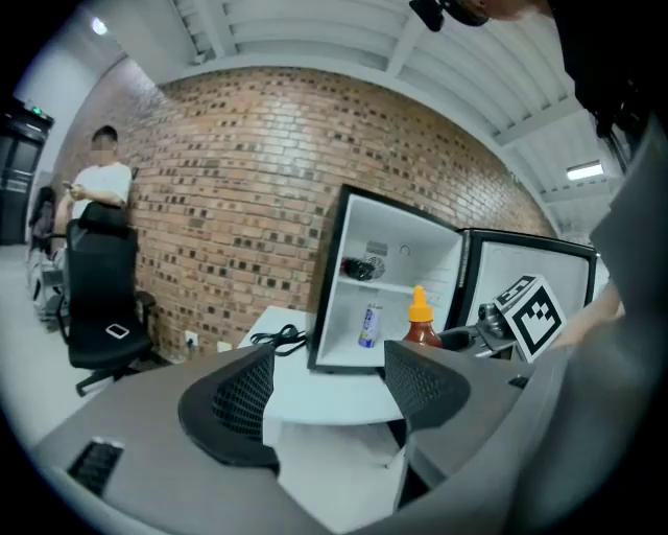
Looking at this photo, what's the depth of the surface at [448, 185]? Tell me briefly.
The range from the camera to the surface at [448, 185] is 93.9 centimeters.

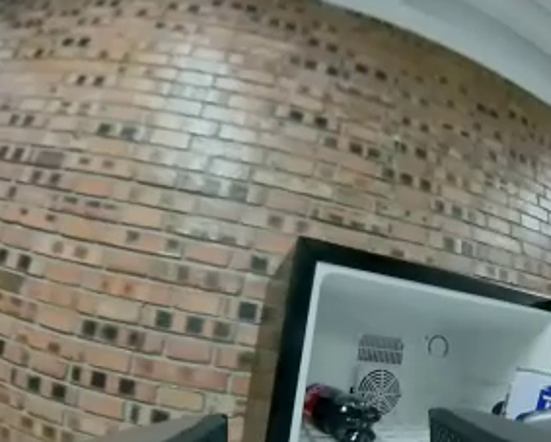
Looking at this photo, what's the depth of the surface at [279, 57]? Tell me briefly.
The range from the camera to the surface at [279, 57] is 104.2 centimeters.

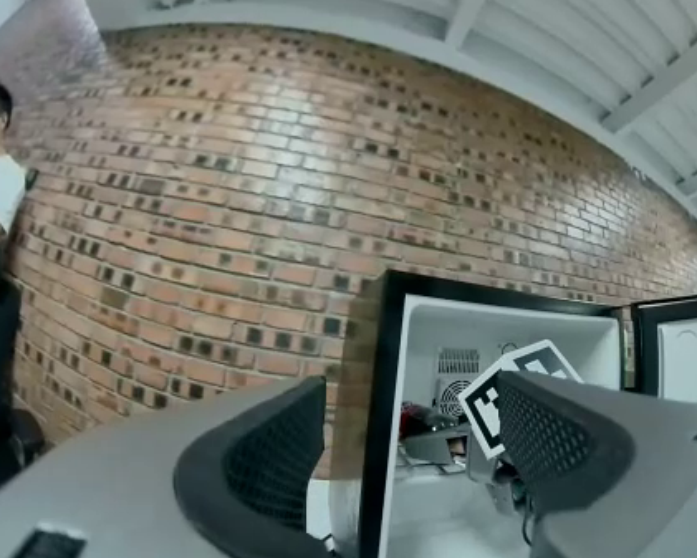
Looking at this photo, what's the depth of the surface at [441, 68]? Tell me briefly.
The range from the camera to the surface at [441, 68] is 97.5 centimeters.

